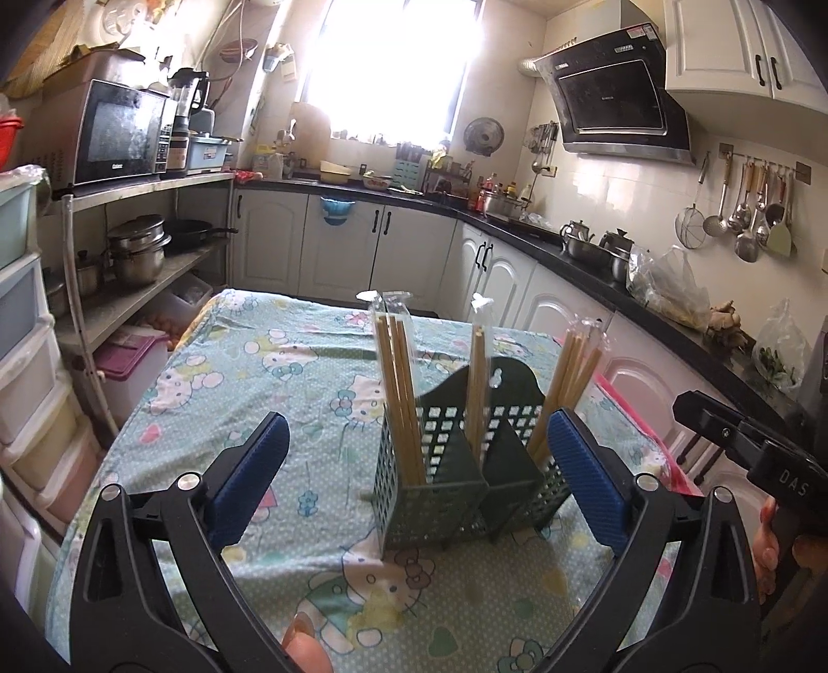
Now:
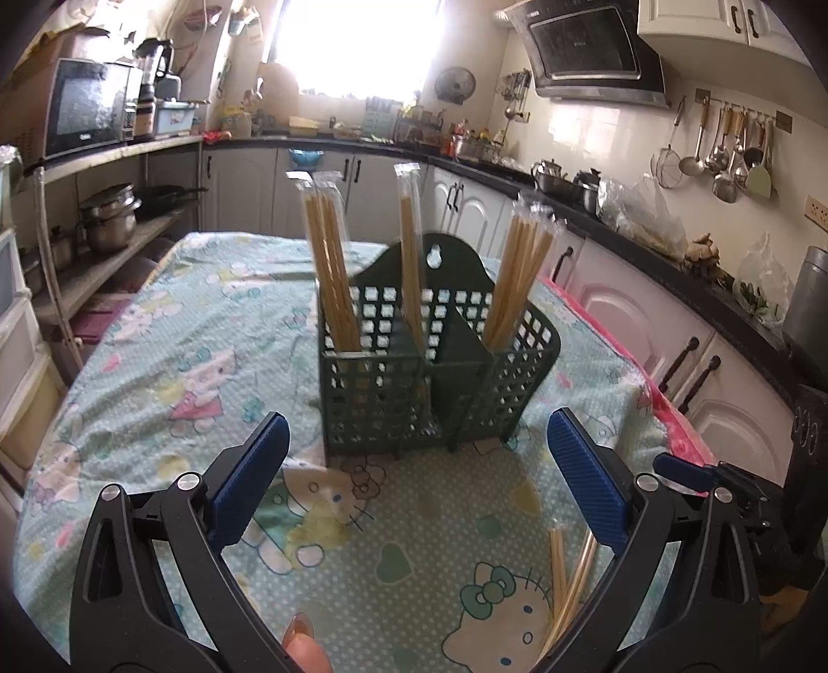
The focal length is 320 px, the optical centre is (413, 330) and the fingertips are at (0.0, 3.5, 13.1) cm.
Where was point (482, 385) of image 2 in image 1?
[530, 496]
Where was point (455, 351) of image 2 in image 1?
[503, 457]
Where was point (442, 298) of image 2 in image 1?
[497, 413]
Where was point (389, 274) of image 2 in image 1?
[453, 395]
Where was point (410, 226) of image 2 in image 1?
[481, 352]
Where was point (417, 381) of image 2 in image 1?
[477, 499]
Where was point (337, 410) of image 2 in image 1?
[399, 521]
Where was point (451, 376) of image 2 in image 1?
[505, 491]
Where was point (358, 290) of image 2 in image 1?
[423, 410]
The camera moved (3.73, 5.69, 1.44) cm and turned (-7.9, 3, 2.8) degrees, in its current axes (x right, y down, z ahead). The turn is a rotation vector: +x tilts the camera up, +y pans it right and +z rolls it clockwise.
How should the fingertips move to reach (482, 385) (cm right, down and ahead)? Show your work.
Match in image 1: (530, 496)
Lens distortion: too large to triangulate
Estimated depth ≈ 22.6 cm
Right of the camera ≈ 5.0 cm
Down from the camera ≈ 4.0 cm
From the fingertips = (right, down, depth) - fingertips = (5.0, 4.0, 22.6) - (0.0, 3.5, 13.1) = (5.0, 0.5, 9.5) cm
Between the fingers? no
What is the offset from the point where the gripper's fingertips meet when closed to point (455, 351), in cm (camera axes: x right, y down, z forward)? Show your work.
Match in image 1: (503, 457)
Lens distortion: too large to triangulate
Estimated depth ≈ 25.6 cm
Right of the camera = (x - centre x) · depth / focal length = (455 - 413) · 25.6 / 320 = 3.4 cm
Down from the camera = (y - centre y) · depth / focal length = (351 - 330) · 25.6 / 320 = 1.7 cm
From the fingertips = (right, down, depth) - fingertips = (3.4, 1.7, 25.6) - (0.0, 3.5, 13.1) = (3.4, -1.8, 12.5) cm
Between the fingers? no
